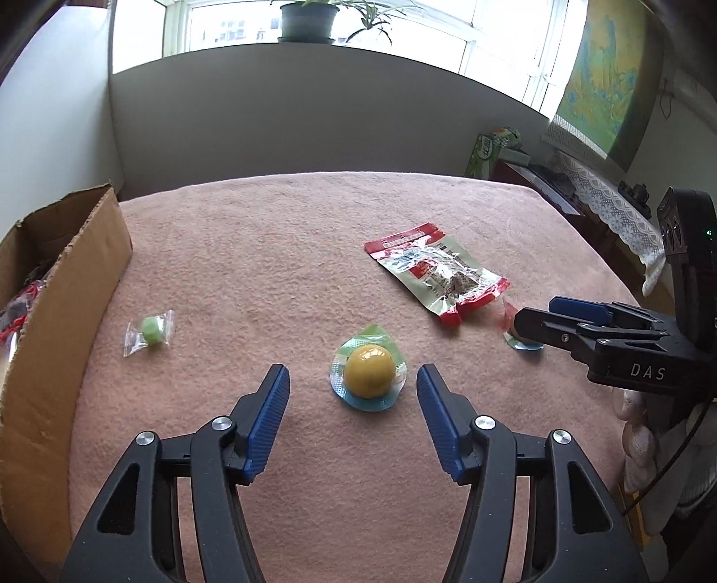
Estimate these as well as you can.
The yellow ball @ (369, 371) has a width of two centimetres.
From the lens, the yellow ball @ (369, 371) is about twelve centimetres away.
